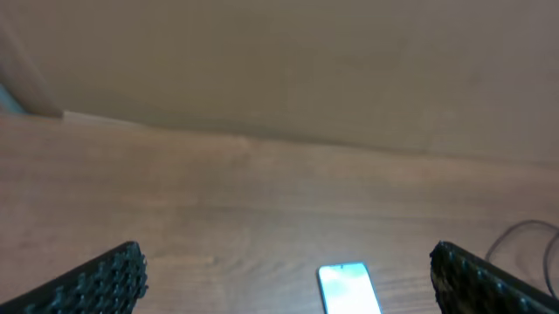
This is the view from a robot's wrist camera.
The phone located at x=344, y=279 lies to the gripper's right.
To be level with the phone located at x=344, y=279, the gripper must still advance 21.4 centimeters.
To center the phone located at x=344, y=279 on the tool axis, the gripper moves 9.2 centimeters to the right and 26.1 centimeters down.
